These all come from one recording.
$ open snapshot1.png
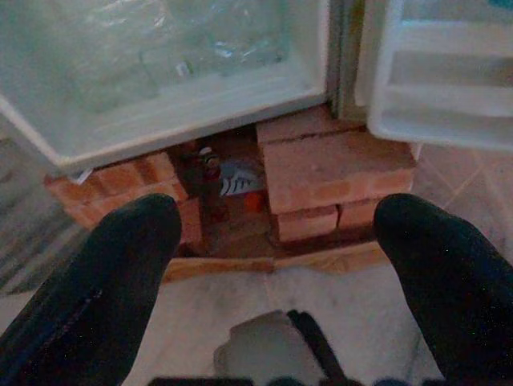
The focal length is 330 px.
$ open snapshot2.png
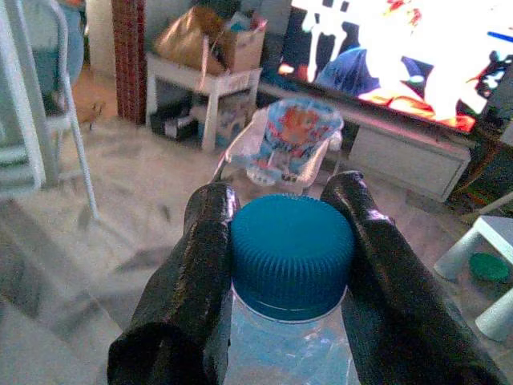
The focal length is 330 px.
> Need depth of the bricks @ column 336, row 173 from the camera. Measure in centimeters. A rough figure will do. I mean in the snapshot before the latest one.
Close to 44 centimetres.
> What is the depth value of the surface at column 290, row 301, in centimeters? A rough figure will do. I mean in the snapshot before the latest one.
It's about 54 centimetres away.
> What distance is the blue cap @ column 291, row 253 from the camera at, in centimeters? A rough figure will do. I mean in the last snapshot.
Roughly 7 centimetres.
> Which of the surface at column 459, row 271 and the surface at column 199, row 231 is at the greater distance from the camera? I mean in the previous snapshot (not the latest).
That would be the surface at column 199, row 231.
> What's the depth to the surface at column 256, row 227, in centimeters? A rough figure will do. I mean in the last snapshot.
8 centimetres, roughly.
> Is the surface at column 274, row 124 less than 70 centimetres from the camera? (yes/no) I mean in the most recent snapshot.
No.
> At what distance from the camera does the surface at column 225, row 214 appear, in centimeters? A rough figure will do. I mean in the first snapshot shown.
64 centimetres, roughly.
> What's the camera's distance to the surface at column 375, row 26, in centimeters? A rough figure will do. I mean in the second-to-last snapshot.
Estimated at 30 centimetres.
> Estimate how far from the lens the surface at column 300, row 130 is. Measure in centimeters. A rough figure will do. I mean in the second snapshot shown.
The camera is 152 centimetres from the surface at column 300, row 130.
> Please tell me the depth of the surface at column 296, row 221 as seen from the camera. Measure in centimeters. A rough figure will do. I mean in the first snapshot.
About 49 centimetres.
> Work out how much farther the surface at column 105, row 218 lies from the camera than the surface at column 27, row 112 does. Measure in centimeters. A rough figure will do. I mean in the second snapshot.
Something like 44 centimetres.
